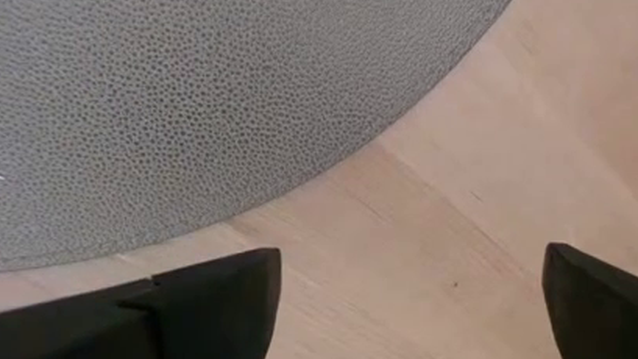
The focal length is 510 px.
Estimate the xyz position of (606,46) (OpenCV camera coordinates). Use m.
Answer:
(0.096, -0.045, 0.160)

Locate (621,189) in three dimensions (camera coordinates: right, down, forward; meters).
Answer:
(0.112, 0.004, 0.176)

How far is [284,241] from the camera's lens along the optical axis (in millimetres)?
163

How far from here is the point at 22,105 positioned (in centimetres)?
14.1

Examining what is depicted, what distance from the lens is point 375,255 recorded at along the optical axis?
0.553 feet

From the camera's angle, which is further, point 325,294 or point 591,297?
point 325,294

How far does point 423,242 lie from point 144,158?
3.62 inches

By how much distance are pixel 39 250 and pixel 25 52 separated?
5.5 cm

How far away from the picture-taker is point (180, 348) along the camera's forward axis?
2.69 inches

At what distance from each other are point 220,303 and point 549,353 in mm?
162

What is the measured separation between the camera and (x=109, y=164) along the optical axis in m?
0.148

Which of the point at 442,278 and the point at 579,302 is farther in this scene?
the point at 442,278

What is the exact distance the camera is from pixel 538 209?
173mm

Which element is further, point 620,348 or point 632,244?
point 632,244

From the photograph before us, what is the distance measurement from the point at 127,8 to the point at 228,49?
2.7cm

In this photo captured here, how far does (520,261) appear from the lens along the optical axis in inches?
6.99

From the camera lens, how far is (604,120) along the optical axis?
16.7cm

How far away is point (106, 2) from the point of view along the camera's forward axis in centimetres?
13.7

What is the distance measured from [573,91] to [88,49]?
0.486 ft

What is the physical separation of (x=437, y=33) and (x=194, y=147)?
0.080 metres

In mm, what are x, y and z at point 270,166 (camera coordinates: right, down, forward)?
(-14, -4, 155)
